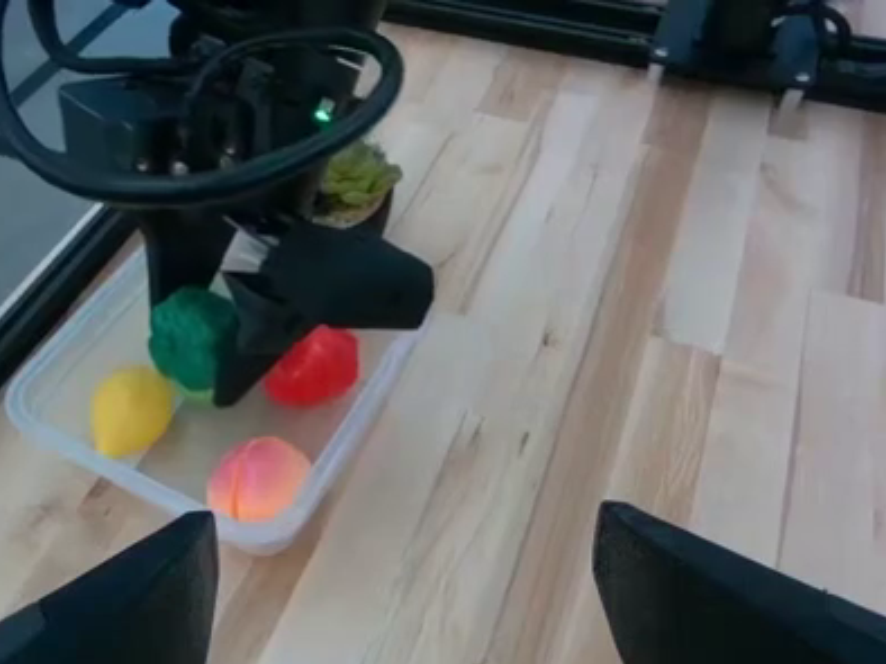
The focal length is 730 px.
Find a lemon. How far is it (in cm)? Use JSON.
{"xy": [131, 408], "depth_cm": 39.3}
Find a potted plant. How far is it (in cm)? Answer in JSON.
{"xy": [360, 172], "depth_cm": 43.6}
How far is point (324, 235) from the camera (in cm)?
27.2
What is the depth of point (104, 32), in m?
2.441
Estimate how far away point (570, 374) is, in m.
0.440
